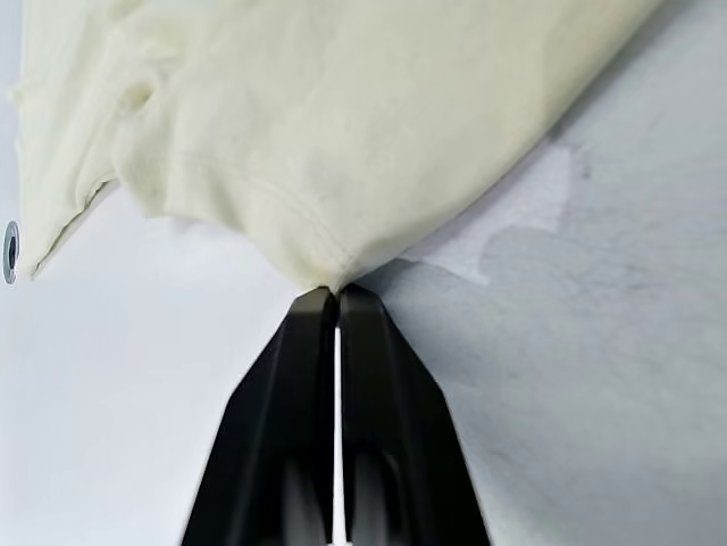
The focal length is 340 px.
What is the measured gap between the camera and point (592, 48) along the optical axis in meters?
0.061

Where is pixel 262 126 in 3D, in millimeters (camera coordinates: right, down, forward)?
(-28, -46, 99)

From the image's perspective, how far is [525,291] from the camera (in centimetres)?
7.4

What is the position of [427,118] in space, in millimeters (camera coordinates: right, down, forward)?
(14, -36, 74)

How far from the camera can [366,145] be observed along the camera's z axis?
81mm

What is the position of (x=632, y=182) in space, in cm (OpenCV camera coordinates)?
(5.0, -1.9, 6.3)

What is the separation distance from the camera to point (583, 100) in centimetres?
6.6

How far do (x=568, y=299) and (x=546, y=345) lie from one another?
0.034ft

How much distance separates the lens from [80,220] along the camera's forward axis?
23.6 cm

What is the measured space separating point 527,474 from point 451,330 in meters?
0.035

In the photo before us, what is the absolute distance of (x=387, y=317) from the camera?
0.238 feet

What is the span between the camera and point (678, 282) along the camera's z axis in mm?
60

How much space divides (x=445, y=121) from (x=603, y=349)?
5.6 cm

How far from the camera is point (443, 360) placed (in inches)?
3.38

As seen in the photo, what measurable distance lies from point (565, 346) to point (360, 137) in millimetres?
64

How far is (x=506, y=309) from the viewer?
0.077 m

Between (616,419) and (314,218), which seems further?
(314,218)

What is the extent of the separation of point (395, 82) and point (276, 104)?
37mm

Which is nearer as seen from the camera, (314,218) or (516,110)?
(516,110)

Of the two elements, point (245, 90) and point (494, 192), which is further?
point (245, 90)
